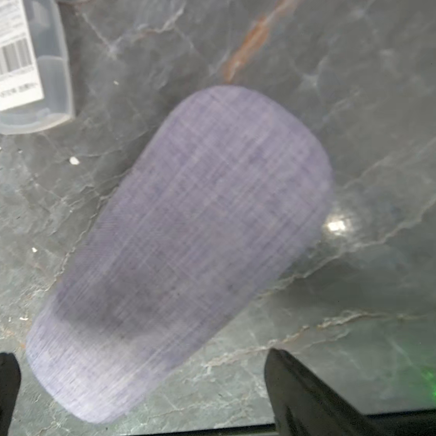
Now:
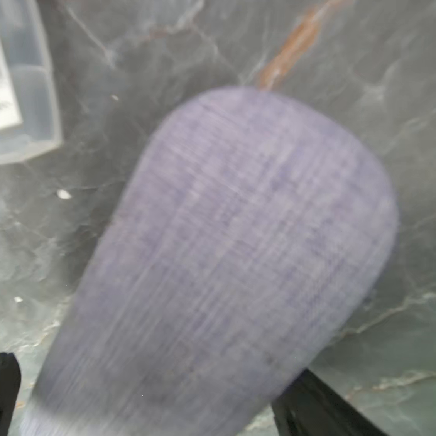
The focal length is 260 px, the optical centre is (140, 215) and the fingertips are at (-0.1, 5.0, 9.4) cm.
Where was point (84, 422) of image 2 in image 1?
[85, 326]
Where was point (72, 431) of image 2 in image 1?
[73, 334]
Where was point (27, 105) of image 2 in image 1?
[49, 85]
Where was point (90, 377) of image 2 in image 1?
[95, 290]
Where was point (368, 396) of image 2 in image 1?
[314, 334]
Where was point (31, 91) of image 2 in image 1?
[52, 75]
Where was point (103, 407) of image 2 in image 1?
[102, 314]
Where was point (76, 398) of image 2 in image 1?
[81, 307]
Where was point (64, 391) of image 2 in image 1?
[72, 301]
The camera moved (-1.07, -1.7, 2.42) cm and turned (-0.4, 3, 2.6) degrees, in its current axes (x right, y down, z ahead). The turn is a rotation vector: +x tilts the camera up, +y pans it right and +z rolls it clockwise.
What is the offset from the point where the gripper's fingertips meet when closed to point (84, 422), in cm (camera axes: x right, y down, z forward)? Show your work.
In image 1: (85, 326)
Lens distortion: small
Without the rotation = (85, 326) rotated by (0.4, -3, -2.6) degrees = (76, 328)
Disparity in y = 328 - 422 = -94 px
Pixels from centre = 328 - 215 = 113 px
Depth = (focal length * move down - pixels from centre * move ahead) / disparity = (260 * (-1.7) - 113 * 2.42) / (-94) = (-442 - 273.46) / (-94) = -715.46 / (-94) = 7.6 cm
Right of the camera: about -1.7 cm
Down from the camera: about 5.7 cm
From the fingertips = (right, down, depth) - fingertips = (-1.7, 5.7, 7.6) - (-0.1, 5.0, 9.4) = (-1.6, 0.7, -1.8) cm
Would the fingertips close on that exact spot? yes
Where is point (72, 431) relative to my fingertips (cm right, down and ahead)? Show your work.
In image 1: (73, 334)
Lens distortion: small
Without the rotation = (73, 334) rotated by (0.4, -3, -2.6) degrees = (64, 337)
Disparity in y = 337 - 431 = -94 px
Pixels from centre = 337 - 215 = 122 px
Depth = (focal length * move down - pixels from centre * move ahead) / disparity = (260 * (-1.7) - 122 * 2.42) / (-94) = (-442 - 295.24) / (-94) = -737.24 / (-94) = 7.8 cm
Right of the camera: about -2.1 cm
Down from the camera: about 6.2 cm
From the fingertips = (right, down, depth) - fingertips = (-2.1, 6.2, 7.8) - (-0.1, 5.0, 9.4) = (-2.0, 1.2, -1.6) cm
Would the fingertips close on that exact spot? yes
